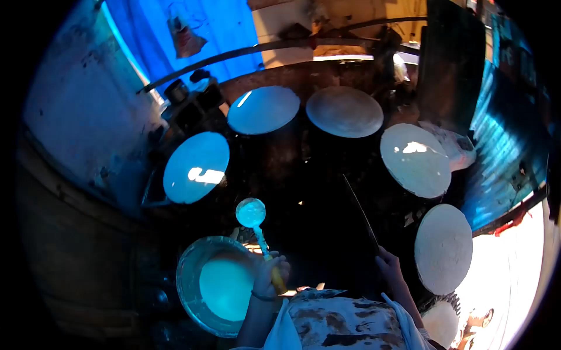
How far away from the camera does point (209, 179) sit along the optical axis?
68.1cm

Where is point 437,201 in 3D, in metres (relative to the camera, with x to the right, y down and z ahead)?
(0.675, 0.095, 0.594)

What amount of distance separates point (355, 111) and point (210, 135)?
695 millimetres

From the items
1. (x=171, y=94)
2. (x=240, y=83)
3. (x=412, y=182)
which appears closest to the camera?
(x=412, y=182)

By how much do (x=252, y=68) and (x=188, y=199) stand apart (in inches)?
35.60

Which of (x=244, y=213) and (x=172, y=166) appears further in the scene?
(x=172, y=166)

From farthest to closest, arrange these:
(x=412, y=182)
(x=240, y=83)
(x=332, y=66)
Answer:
(x=240, y=83), (x=332, y=66), (x=412, y=182)

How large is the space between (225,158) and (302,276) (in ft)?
3.407

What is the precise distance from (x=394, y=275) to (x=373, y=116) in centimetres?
67.4

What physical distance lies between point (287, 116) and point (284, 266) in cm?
63.5

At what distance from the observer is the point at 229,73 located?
103.8 cm

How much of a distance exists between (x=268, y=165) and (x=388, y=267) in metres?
0.803

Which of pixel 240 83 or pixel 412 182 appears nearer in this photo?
pixel 412 182

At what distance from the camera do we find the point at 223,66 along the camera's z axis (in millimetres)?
956

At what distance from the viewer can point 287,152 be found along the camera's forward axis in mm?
985

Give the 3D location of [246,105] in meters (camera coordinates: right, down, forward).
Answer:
(-0.221, -0.402, 0.876)

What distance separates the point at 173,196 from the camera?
678mm

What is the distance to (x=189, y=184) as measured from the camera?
0.680 m

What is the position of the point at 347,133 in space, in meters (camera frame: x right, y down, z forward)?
(0.248, -0.197, 0.699)

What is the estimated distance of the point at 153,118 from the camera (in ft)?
3.488

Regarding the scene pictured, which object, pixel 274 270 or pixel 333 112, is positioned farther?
pixel 333 112

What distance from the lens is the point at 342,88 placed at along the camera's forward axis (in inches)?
33.37

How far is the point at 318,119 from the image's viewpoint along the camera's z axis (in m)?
0.754
